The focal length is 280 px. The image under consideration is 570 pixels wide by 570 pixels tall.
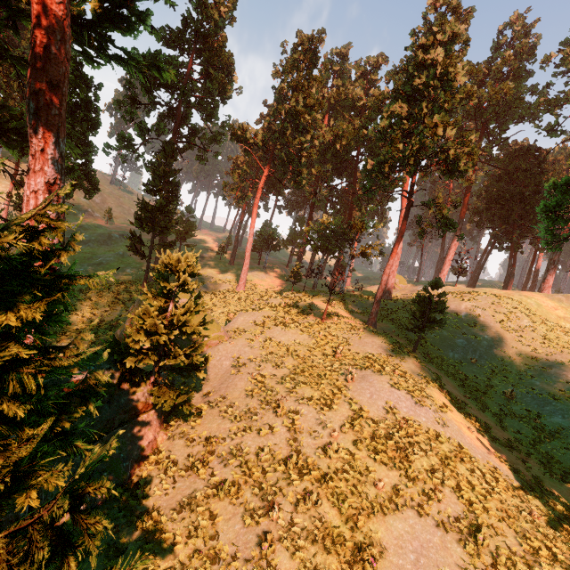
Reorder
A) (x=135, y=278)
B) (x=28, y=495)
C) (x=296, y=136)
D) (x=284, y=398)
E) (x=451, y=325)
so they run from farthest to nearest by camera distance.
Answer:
(x=135, y=278) → (x=296, y=136) → (x=451, y=325) → (x=284, y=398) → (x=28, y=495)

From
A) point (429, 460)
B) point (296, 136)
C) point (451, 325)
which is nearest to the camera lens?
point (429, 460)

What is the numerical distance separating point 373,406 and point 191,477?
8620mm

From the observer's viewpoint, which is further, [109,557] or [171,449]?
[171,449]

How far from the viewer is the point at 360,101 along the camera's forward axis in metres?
41.6

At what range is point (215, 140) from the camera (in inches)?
1382

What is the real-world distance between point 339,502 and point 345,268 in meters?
45.7

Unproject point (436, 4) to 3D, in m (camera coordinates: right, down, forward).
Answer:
(17.47, -32.32, 32.78)

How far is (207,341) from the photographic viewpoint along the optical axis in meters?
19.3

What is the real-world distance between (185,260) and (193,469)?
8486mm

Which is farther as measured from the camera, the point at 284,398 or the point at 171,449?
the point at 284,398

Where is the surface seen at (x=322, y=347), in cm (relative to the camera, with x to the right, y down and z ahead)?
(254, 421, 1912)

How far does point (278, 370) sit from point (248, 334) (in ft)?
15.0

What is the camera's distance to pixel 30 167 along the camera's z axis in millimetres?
11156

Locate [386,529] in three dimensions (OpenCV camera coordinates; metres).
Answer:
(3.39, 8.14, 9.48)

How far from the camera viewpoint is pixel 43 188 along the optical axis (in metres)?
11.4

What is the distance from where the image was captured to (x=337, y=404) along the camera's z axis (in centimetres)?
1384

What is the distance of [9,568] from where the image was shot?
2793 mm

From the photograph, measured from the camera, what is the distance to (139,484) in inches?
432

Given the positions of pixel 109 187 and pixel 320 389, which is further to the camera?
pixel 109 187

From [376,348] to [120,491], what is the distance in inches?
611

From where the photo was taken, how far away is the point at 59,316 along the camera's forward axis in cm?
469

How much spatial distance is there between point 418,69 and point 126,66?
857 inches
